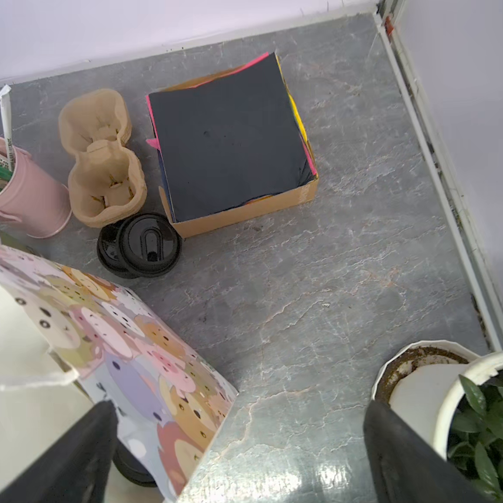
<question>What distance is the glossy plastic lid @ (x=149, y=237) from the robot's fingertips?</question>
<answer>About 33.8 centimetres.</answer>
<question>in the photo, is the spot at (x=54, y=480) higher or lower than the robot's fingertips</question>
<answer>Lower.</answer>
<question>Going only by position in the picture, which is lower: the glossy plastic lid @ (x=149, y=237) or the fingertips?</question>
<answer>The fingertips.</answer>
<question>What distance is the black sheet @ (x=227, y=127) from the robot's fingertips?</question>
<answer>About 39.5 centimetres.</answer>
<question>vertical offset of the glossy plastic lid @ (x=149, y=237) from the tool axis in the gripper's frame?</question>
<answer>Down by 7.4 centimetres.</answer>
